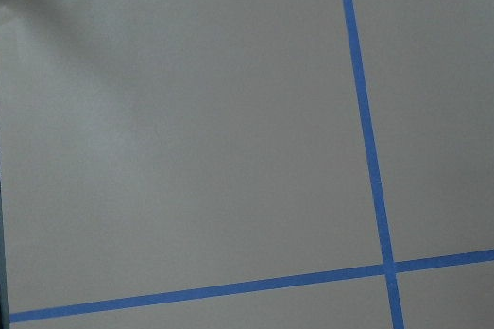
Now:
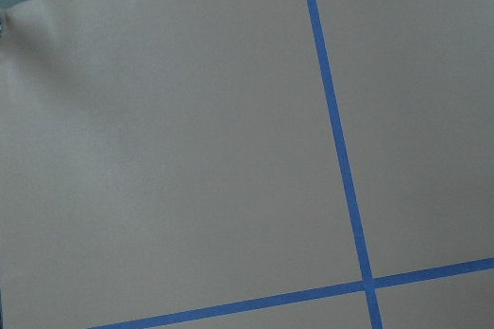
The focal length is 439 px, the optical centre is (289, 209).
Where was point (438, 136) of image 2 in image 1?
[470, 116]
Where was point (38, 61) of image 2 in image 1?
[49, 21]
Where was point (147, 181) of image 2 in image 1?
[161, 151]
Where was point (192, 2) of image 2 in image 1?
out of view
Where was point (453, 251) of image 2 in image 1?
[480, 238]
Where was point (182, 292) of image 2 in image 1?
[194, 268]
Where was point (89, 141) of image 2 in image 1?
[101, 107]
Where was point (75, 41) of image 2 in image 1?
[89, 0]
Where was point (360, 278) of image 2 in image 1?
[381, 261]
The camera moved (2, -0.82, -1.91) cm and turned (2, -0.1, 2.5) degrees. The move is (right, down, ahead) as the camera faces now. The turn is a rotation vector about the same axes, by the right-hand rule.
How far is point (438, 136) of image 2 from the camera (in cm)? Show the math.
Same point in image 1: (470, 116)
Lens distortion: small
With the camera's turn undone = (470, 116) rotated by (-2, 0.1, -2.5) degrees = (466, 124)
Disparity in x = 466 - 438 = 28 px
Pixels from centre = 466 - 289 = 177 px
Depth = (focal length × move right - pixels from centre × move ahead) / disparity = (439 × 2 - 177 × (-1.91)) / 28 = (878 - (-338.07)) / 28 = 1216.07 / 28 = 43.4 cm
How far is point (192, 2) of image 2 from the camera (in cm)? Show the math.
Same point in image 1: out of view, so can't triangulate
Depth by eye ≈ 49.5 cm
